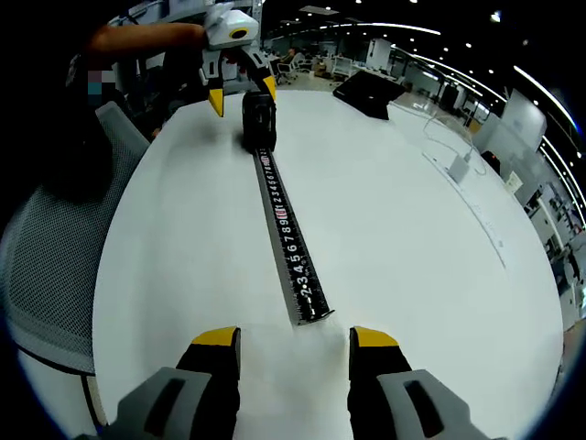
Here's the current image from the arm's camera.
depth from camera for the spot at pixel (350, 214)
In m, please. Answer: Close to 0.209 m.
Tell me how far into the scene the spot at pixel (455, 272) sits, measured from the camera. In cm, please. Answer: Around 17.4 cm.
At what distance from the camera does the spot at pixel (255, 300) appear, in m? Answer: The spot at pixel (255, 300) sits about 0.147 m away.
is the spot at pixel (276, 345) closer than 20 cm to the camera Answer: Yep.
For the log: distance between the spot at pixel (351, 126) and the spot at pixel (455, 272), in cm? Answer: ~34.9 cm
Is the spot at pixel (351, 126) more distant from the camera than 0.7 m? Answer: Nope.
